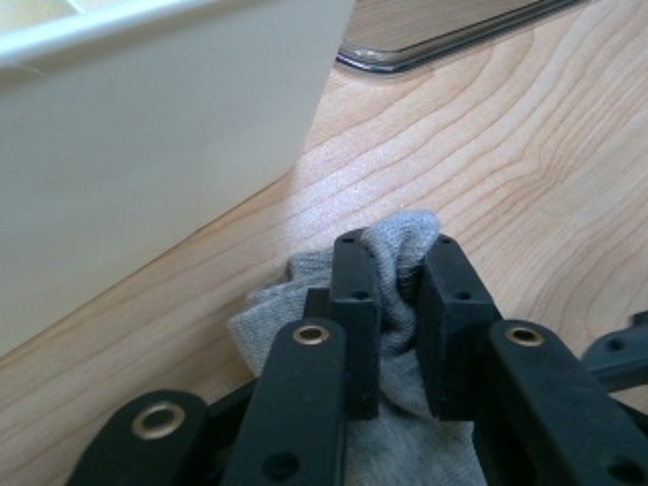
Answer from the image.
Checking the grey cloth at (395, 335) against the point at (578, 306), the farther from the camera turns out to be the point at (578, 306).
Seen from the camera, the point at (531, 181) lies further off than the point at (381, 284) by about 3 inches.
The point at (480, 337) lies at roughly 3 inches from the camera.
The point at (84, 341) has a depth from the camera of 4 inches.
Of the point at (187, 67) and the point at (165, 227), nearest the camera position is the point at (187, 67).
